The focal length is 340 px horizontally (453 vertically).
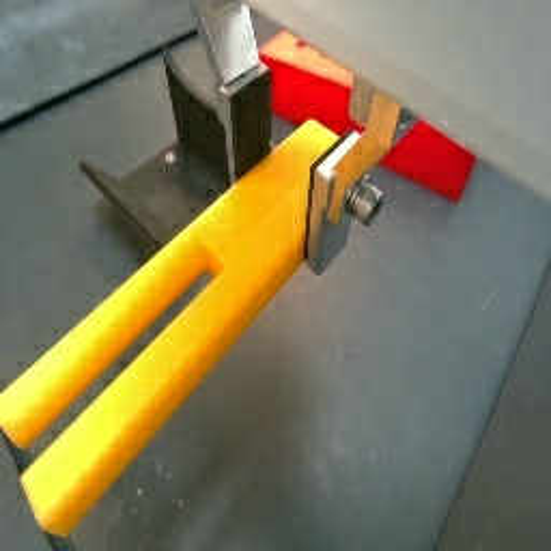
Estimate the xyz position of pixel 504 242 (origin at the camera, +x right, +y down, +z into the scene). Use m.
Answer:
(0.201, -0.021, 0.283)

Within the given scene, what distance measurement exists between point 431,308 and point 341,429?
0.339 feet

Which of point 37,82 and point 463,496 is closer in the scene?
point 463,496

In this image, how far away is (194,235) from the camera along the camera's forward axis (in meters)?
0.142

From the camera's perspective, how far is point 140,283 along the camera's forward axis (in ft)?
0.429

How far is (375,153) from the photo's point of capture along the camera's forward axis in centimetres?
11.9

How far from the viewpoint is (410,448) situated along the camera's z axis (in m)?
0.199

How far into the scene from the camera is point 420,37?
62 millimetres

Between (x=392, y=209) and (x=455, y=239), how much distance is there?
0.055m

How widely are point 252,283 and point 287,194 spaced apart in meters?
0.038

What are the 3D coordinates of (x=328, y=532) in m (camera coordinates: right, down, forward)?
(0.032, 0.103, 0.178)

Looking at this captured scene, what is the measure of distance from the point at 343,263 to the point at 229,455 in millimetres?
142

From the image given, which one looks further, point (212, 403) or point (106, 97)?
point (106, 97)

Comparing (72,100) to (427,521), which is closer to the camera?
(427,521)

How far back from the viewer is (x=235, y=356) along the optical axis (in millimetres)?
232

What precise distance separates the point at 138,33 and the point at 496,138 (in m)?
0.513

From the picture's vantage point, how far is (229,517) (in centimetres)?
18.2

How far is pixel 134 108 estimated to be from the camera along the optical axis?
0.402 m

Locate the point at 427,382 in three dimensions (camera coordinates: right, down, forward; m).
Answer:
(0.104, 0.053, 0.220)

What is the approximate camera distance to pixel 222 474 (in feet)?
0.634

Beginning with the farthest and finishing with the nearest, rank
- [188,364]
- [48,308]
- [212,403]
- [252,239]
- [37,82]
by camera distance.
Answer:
[37,82]
[48,308]
[212,403]
[252,239]
[188,364]

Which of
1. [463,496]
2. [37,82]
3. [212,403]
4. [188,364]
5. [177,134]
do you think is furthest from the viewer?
[37,82]

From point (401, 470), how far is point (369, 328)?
0.244ft
